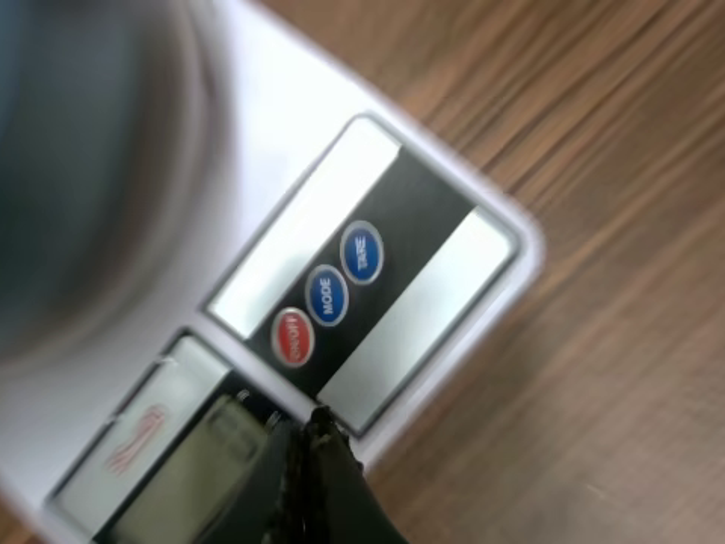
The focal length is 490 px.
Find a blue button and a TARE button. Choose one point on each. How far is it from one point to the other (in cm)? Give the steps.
Blue button: at (328, 296), depth ~ 12.8 cm
TARE button: at (295, 340), depth ~ 13.0 cm
Offset in the image plane ~ 1.5 cm
Depth offset = 13.0 - 12.8 = 0.2 cm
Distance = sqrt(offset in the image plane**2 + depth offset**2) = sqrt(1.5**2 + 0.2**2) = 1.5 cm
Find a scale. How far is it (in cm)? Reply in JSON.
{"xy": [355, 256], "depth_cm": 12.7}
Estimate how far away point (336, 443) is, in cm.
8.1
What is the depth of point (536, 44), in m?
0.14
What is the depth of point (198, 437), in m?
0.13
